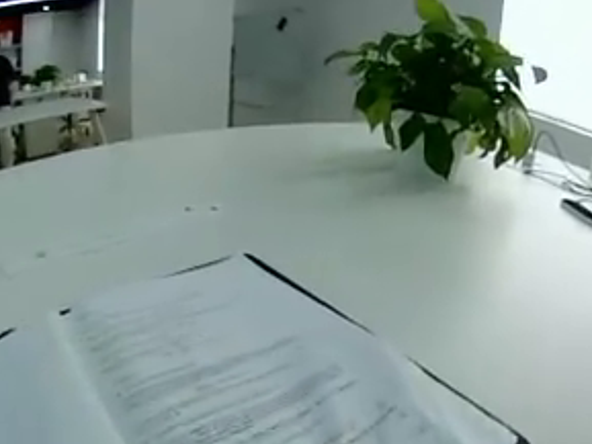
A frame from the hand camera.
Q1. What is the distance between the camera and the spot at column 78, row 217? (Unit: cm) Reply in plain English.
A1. The camera is separated from the spot at column 78, row 217 by 53.0 cm.

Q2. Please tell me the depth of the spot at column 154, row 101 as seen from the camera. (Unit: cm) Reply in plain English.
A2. The z-distance from the camera to the spot at column 154, row 101 is 265.4 cm.

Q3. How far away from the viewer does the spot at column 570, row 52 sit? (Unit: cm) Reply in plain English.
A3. The distance between the lens and the spot at column 570, row 52 is 184.1 cm.

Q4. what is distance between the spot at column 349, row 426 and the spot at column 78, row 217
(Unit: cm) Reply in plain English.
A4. The spot at column 78, row 217 lies at a distance from the spot at column 349, row 426 of about 46.4 cm.

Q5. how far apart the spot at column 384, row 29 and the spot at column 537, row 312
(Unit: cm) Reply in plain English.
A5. A straight line from the spot at column 384, row 29 to the spot at column 537, row 312 would be 267.0 cm long.

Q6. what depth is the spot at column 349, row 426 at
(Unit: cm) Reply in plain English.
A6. The photo places the spot at column 349, row 426 at a depth of 21.9 cm.

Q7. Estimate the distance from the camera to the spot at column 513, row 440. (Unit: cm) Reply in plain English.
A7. The scene depth at the spot at column 513, row 440 is 20.7 cm.

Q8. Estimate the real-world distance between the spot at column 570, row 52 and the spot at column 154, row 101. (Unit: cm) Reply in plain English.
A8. The 3D distance between the spot at column 570, row 52 and the spot at column 154, row 101 comes to 246.2 cm.

